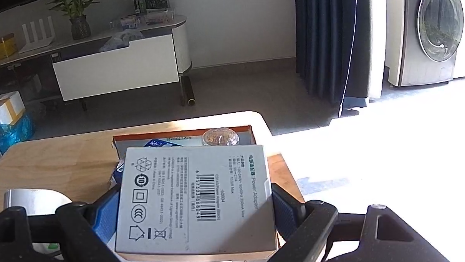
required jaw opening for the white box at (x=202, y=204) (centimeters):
6.3
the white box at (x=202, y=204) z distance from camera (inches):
4.4
